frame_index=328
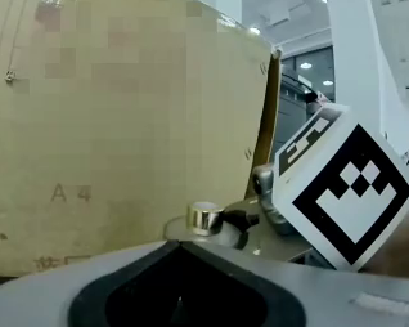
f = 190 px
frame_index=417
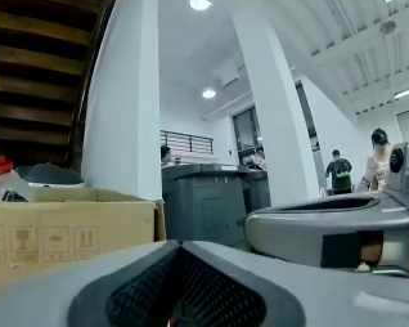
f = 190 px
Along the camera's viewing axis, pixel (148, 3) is 0.847 m out.
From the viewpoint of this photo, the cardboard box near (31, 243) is 0.256 m away.
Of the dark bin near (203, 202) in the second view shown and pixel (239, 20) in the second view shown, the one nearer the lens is the dark bin near (203, 202) in the second view shown.
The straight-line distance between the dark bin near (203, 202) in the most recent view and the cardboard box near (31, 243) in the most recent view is 0.750 m.
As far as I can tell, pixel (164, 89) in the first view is 0.174 m from the camera.
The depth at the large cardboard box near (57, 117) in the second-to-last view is 0.125 m.
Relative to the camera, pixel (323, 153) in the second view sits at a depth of 5.369 m.
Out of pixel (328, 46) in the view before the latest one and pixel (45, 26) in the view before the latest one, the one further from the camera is pixel (328, 46) in the view before the latest one.
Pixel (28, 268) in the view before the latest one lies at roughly 0.138 m from the camera.
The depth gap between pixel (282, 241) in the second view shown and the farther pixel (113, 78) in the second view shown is 0.996 m.
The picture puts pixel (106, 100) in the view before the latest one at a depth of 0.145 m.
